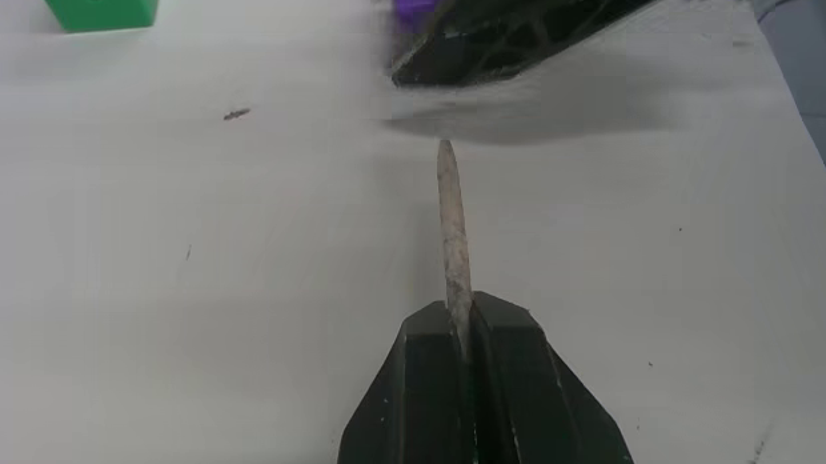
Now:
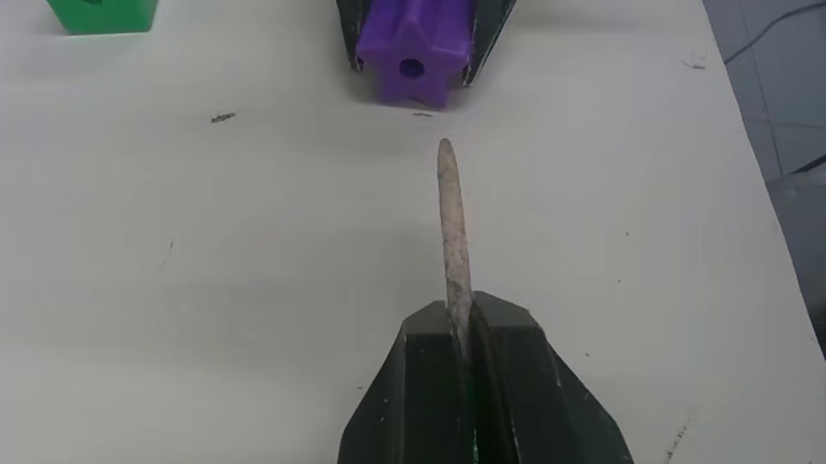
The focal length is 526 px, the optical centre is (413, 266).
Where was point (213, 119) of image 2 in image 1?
[226, 116]
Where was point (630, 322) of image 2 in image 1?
[693, 319]
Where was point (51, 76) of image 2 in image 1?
[49, 76]
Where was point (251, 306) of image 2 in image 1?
[276, 316]
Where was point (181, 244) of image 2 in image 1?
[196, 251]
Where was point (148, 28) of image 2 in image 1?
[150, 23]
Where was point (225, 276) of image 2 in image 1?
[246, 284]
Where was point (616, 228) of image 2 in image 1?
[667, 218]
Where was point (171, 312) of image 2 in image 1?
[188, 326]
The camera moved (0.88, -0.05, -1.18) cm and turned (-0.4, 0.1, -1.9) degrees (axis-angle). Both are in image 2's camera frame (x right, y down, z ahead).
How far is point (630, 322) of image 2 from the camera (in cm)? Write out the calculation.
Same point in image 1: (693, 319)
Lens distortion: small
Without the rotation = (693, 319) rotated by (0.4, -0.1, 1.9) degrees = (690, 324)
Shift in x = 690 - 630 = 60 px
Pixels from centre = 690 - 413 = 277 px
Depth = (focal length * move right - pixels from centre * move ahead) / shift = (526 * 0.88 - 277 * (-1.18)) / 60 = (462.88 - (-326.86)) / 60 = 789.74 / 60 = 13.2 cm
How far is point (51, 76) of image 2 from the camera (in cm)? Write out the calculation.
Same point in image 1: (49, 76)
Lens distortion: small
Without the rotation = (49, 76) rotated by (0.4, -0.1, 1.9) degrees = (53, 60)
Shift in y = 60 - 76 = -16 px
Pixels from centre = 60 - 266 = -206 px
Depth = (focal length * move down - pixels from centre * move ahead) / shift = (526 * (-0.05) - (-206) * (-1.18)) / (-16) = (-26.3 - 243.08) / (-16) = -269.38 / (-16) = 16.8 cm
